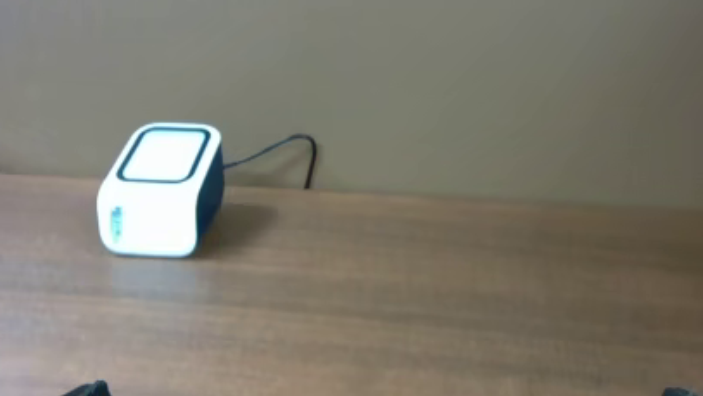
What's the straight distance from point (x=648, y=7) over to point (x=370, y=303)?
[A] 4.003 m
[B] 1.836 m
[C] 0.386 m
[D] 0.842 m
C
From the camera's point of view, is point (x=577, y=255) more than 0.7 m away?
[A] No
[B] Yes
A
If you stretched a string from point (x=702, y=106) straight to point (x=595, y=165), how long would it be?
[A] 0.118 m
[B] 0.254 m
A
